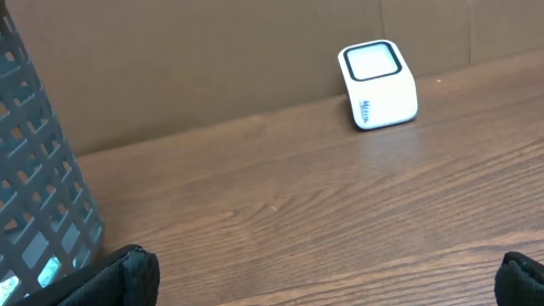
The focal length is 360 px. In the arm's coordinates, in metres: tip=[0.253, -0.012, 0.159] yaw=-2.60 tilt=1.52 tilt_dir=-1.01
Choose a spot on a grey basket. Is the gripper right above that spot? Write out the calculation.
Grey basket: pixel (36, 223)
Going straight down, the gripper lands: below the image
Gap right in the image: about -0.225 m
Gap up in the image: about 0.127 m
Image right, in the arm's axes = (cos(yaw), sin(yaw)) = (cos(-2.60), sin(-2.60)) = (-0.857, -0.516)
Image up, in the arm's axes = (-sin(yaw), cos(yaw)) = (0.516, -0.857)
Move = gap right * image right + gap up * image up = -0.225 * (-0.857, -0.516) + 0.127 * (0.516, -0.857) = (0.258, 0.007) m
Goal = tip + move = (0.253, -0.012) + (0.258, 0.007) = (0.511, -0.005) m
Length of the move = sqrt(0.258^2 + 0.007^2) = 0.258 m
Lined up (within 0.02 m)? 0.258 >= 0.02, so no
